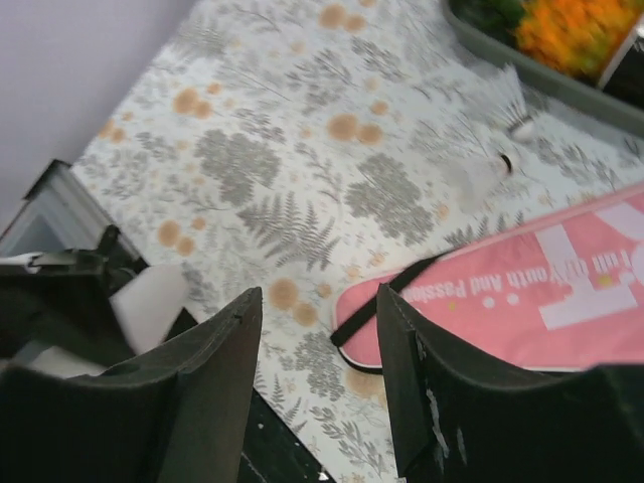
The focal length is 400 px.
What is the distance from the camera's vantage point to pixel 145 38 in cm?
67.8

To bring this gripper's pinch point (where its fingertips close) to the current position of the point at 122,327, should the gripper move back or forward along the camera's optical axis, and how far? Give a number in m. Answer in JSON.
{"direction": "forward", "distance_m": 0.111}

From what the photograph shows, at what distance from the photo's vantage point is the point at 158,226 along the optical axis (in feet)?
1.99

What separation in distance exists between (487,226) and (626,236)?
0.428 feet

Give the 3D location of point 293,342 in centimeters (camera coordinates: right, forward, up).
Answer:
(-3.7, 50.2, -12.3)

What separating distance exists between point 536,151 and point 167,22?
25.02 inches

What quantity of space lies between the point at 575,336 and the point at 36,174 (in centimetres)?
85.0

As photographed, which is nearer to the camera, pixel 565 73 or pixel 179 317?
pixel 565 73

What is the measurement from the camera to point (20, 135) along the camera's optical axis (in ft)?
2.09

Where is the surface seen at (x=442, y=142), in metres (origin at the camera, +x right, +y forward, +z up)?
(0.149, 0.489, 0.128)

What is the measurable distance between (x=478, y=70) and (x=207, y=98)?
401 mm

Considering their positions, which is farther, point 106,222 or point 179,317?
point 106,222

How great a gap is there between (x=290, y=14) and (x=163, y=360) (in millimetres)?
647

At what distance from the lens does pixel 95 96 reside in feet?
2.23

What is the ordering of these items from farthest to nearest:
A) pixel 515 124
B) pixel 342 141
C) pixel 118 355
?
pixel 342 141 > pixel 515 124 > pixel 118 355

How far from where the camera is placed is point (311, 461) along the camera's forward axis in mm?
469

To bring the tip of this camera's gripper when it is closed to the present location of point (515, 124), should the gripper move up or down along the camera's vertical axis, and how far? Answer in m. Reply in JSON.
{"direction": "up", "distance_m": 0.156}

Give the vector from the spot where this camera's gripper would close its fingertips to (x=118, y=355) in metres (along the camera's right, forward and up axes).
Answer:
(-0.127, 0.097, -0.050)

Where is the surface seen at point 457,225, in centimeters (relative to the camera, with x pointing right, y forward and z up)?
(15.9, 46.4, 2.3)

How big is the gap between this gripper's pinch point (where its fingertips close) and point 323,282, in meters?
0.36

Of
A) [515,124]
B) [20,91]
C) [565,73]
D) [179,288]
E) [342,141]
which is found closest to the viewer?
[565,73]

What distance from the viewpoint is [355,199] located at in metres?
0.51

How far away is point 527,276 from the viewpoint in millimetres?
416

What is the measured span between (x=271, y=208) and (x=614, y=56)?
1.343 ft

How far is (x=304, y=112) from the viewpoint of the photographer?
0.56 metres

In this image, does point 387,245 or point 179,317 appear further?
point 179,317

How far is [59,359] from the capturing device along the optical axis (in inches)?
9.16
